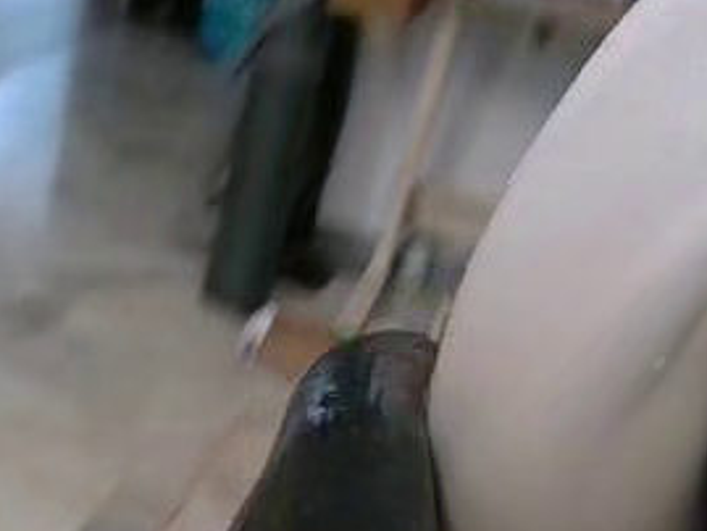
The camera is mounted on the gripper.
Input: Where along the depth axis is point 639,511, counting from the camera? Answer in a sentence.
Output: Point 639,511 is at a depth of 0.068 m.
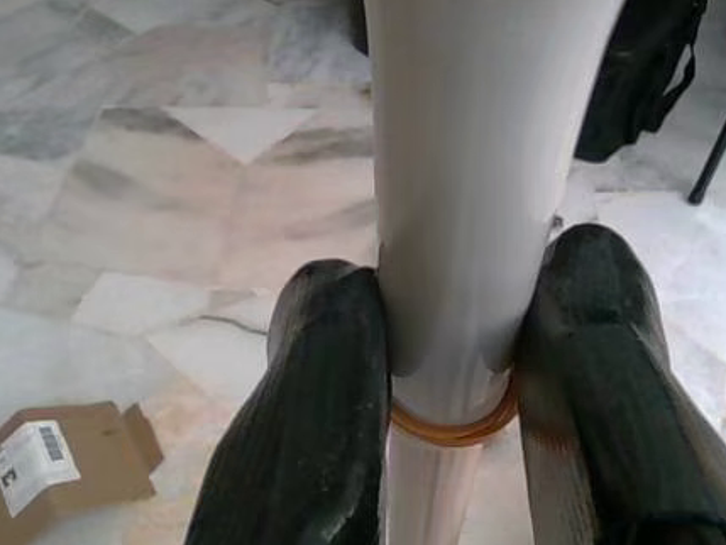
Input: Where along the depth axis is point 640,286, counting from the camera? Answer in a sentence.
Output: Point 640,286 is at a depth of 0.089 m.
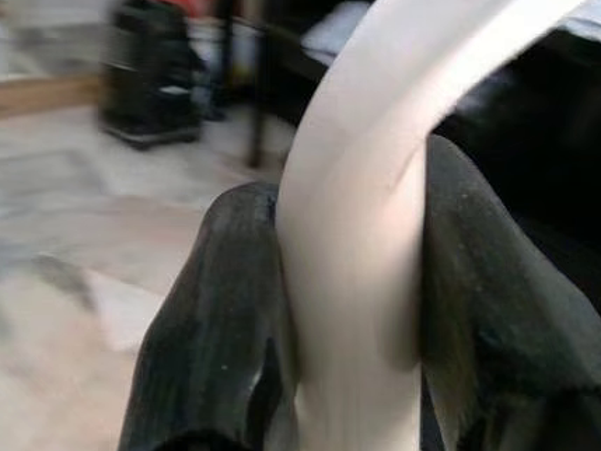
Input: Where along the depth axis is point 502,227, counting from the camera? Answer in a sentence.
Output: Point 502,227 is at a depth of 0.071 m.
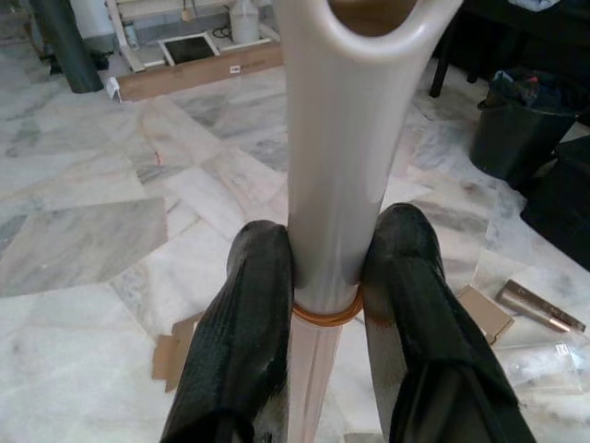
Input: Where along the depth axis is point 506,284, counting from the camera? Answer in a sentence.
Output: Point 506,284 is at a depth of 0.870 m.
